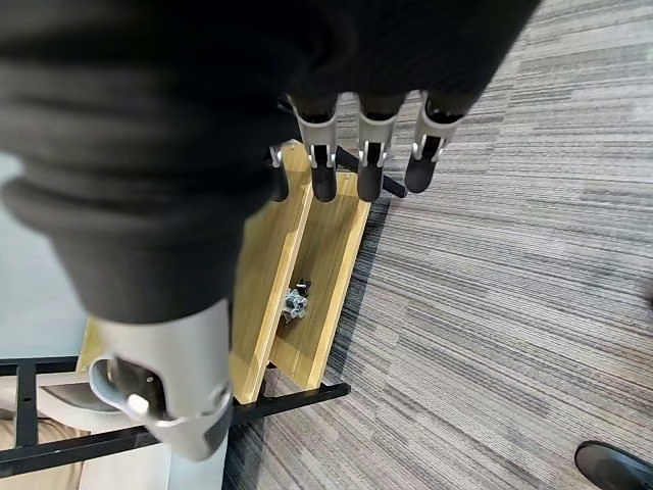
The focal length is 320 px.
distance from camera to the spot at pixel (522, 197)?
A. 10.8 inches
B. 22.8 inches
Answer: B.
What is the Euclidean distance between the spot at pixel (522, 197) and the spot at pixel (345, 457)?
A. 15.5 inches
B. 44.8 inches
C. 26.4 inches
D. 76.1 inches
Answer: C.
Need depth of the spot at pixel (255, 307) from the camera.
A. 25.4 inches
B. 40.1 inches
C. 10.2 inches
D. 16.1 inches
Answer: A.
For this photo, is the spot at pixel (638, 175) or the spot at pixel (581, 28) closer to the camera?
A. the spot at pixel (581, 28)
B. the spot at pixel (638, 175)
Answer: B.
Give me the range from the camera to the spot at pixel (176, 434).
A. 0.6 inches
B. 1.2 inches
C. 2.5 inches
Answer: C.
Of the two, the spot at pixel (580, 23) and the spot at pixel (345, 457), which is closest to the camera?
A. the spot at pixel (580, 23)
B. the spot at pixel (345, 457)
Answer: A.
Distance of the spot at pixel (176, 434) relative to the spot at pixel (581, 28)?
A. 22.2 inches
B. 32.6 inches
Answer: B.
